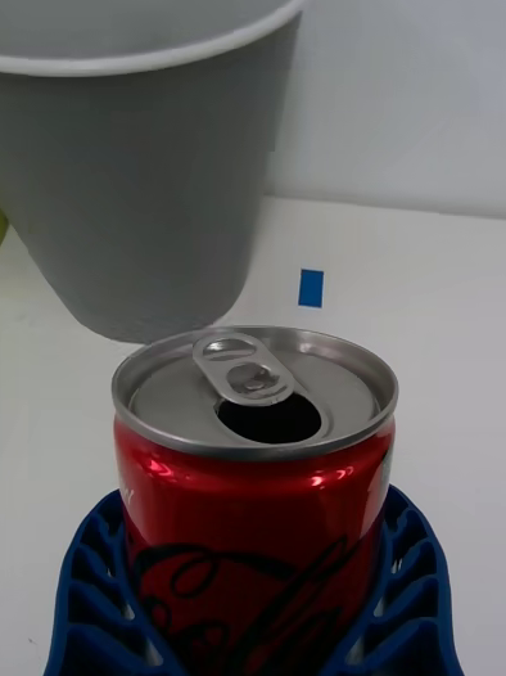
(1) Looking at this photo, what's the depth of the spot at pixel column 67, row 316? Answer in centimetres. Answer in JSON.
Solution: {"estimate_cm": 38.6}
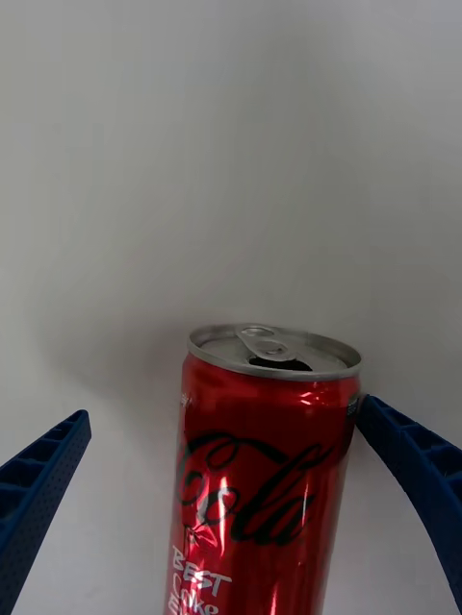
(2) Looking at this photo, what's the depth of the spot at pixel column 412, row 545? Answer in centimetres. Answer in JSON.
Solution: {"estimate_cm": 13.8}
